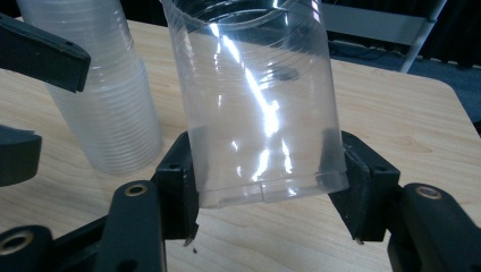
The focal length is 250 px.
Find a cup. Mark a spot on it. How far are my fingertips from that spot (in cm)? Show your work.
Where the fingertips would meet: pixel (259, 150), depth ≈ 11.2 cm
Cup: pixel (255, 102), depth ≈ 7.6 cm
Ahead = object depth - fingertip depth = 7.6 - 11.2 = -3.6 cm
Right of the fingertips ≈ -0.4 cm
Down from the fingertips ≈ -1.7 cm
Distance = sqrt(ahead^2 + right^2 + down^2) = sqrt((-3.6)^2 + (-0.4)^2 + (-1.7)^2) = 4.0 cm
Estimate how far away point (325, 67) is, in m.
0.08
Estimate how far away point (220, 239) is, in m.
0.19
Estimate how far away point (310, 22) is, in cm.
7.9
